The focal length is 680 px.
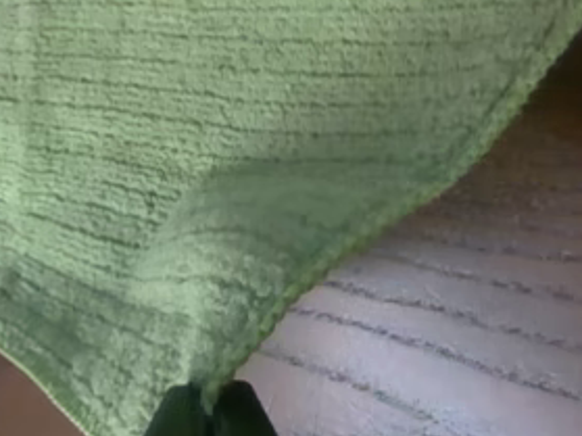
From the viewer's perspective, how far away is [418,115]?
0.143 meters

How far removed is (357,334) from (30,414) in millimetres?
136

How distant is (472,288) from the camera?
0.484 ft

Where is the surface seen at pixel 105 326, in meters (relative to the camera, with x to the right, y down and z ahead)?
(-0.054, 0.031, 0.192)

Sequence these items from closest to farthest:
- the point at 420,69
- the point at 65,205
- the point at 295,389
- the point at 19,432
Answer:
1. the point at 420,69
2. the point at 295,389
3. the point at 65,205
4. the point at 19,432

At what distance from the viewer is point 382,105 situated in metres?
0.147

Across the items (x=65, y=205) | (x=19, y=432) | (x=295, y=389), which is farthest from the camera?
(x=19, y=432)

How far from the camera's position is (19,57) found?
198 mm

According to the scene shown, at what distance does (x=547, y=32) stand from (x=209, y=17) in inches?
2.99

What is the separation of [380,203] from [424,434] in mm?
54

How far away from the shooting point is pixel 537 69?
131 mm

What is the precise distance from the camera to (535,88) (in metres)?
0.133

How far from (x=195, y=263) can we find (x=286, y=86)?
0.161 ft

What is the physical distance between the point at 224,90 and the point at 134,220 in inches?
1.82

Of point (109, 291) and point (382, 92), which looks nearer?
point (382, 92)

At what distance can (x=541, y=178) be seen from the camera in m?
0.137

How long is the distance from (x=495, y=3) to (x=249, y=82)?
57 millimetres

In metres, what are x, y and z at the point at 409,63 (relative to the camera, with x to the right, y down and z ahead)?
(0.024, -0.032, 0.142)

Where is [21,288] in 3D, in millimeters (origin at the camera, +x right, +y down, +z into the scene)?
(-88, 23, 214)

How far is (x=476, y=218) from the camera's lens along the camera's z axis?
0.144 meters

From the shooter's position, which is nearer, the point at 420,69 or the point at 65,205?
the point at 420,69

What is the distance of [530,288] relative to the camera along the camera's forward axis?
0.142 m

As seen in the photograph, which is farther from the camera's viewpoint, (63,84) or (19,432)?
(19,432)
